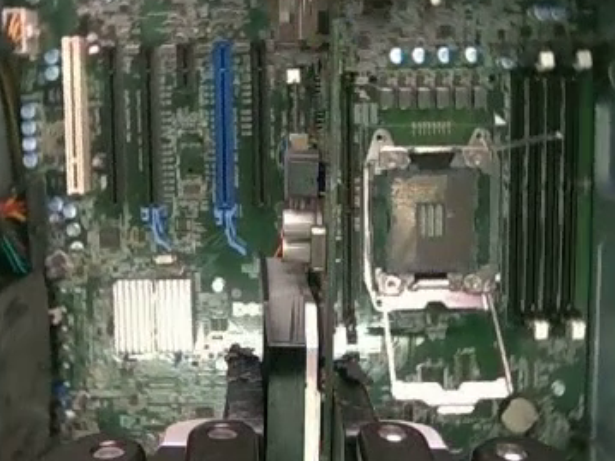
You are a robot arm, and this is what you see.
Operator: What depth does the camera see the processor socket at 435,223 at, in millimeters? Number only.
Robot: 388
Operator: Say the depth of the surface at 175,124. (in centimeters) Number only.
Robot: 37.2
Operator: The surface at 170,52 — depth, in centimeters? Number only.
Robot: 36.6
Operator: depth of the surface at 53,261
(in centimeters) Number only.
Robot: 37.9
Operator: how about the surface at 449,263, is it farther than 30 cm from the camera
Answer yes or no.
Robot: yes
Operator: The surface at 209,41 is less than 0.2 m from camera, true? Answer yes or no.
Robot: no
